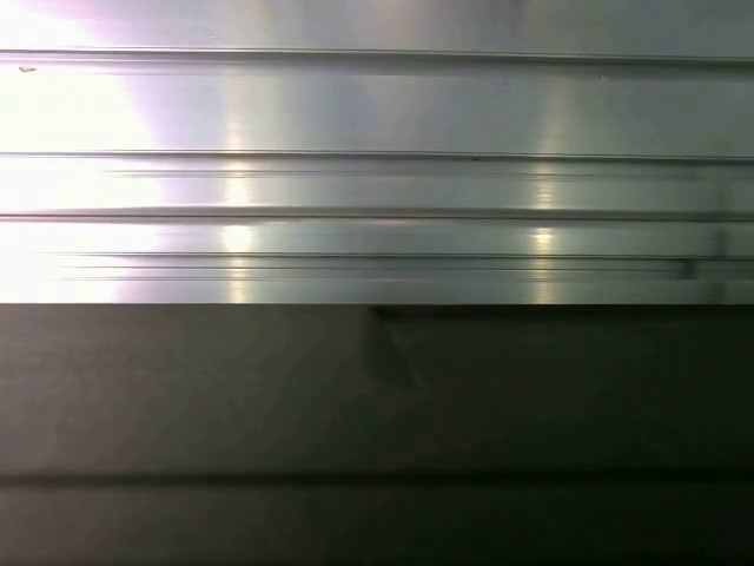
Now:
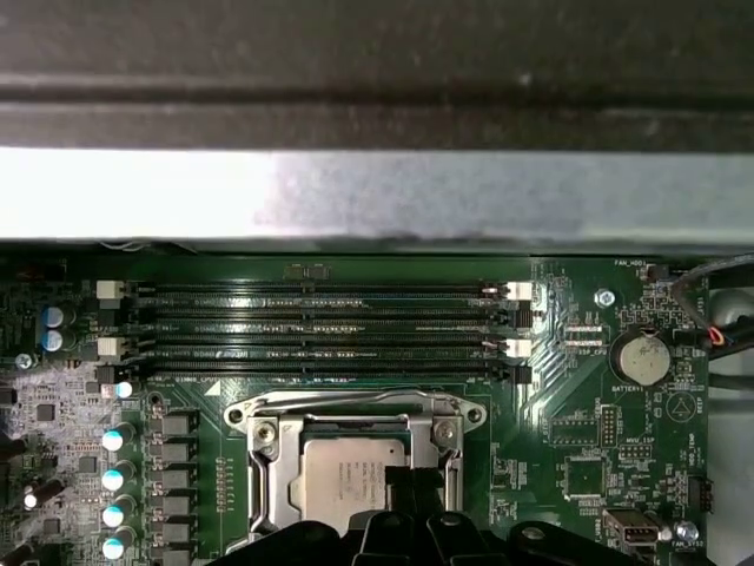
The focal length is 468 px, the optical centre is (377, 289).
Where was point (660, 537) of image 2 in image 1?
out of view
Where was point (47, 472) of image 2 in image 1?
out of view
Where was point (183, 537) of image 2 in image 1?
out of view
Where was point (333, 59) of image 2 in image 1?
moved
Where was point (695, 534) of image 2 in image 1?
out of view
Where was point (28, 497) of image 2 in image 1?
out of view
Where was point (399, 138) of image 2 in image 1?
moved
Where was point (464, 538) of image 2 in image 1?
on the gripper
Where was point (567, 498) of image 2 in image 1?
out of view
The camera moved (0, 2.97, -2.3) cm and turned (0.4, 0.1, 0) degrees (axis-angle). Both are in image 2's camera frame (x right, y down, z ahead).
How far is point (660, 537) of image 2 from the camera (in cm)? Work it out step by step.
Match in image 1: out of view, so can't triangulate
Depth by eye ≈ 17.4 cm
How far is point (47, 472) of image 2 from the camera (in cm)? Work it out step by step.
Match in image 1: out of view, so can't triangulate
Depth by eye ≈ 18.2 cm
